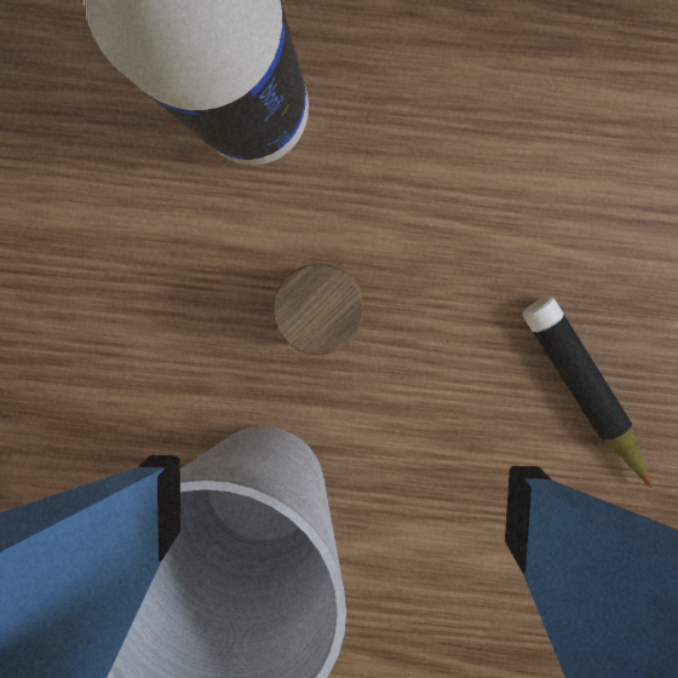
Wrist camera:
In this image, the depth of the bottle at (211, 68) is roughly sixteen centimetres.
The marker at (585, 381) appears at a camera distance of twenty-seven centimetres.
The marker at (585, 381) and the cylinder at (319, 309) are fourteen centimetres apart.
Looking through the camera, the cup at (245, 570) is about twenty-eight centimetres away.
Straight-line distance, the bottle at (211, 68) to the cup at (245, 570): twenty-two centimetres.
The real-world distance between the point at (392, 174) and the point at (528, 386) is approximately thirteen centimetres.
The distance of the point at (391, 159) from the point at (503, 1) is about nine centimetres.
